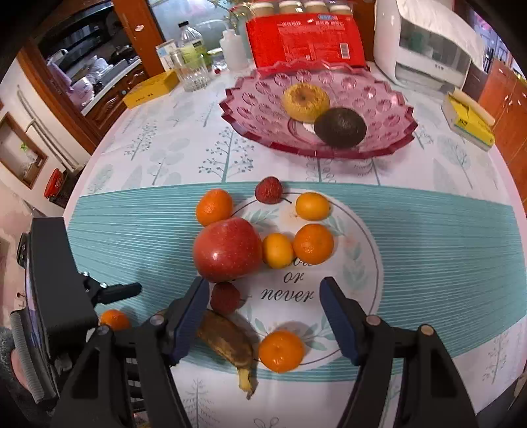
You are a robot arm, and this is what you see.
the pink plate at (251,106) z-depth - 27.1 centimetres
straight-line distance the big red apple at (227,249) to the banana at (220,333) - 7.9 centimetres
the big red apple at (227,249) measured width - 6.2 centimetres
